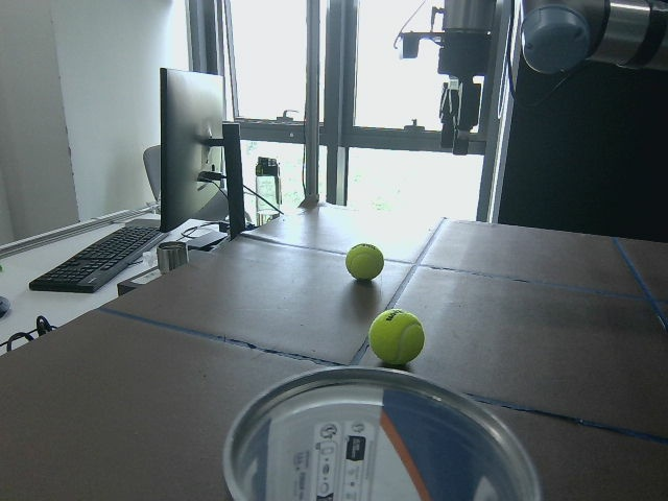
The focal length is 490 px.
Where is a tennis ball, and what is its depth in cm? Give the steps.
Pixel: (395, 331)
Endpoints: (377, 316), (416, 355)
Span in pixels = sqrt((416 - 377)^2 + (355 - 316)^2) = 55 px
Actual span ≈ 6.5 cm
Depth = focal length * actual span / span in pixels = 490 * 6.5 / 55 = 57.9 cm
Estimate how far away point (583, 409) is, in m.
0.520
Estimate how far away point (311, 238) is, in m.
1.094
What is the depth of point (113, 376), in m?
0.555
